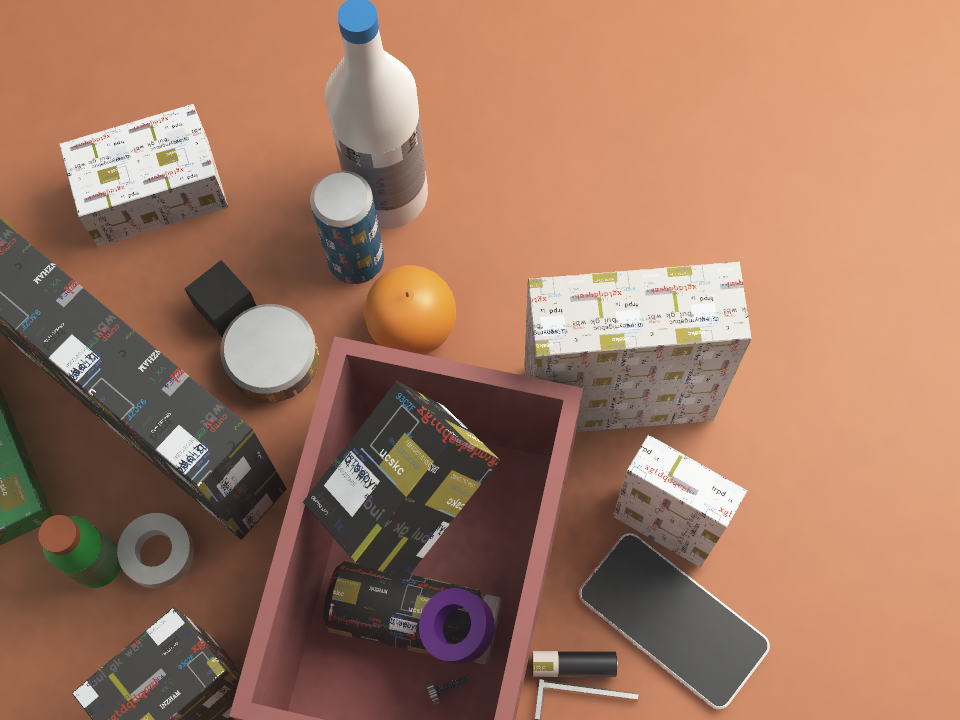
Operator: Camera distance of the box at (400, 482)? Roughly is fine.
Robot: Approx. 41 inches
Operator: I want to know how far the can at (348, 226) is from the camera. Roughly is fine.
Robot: Approx. 48 inches
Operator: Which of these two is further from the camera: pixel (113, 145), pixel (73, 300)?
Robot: Pixel (113, 145)
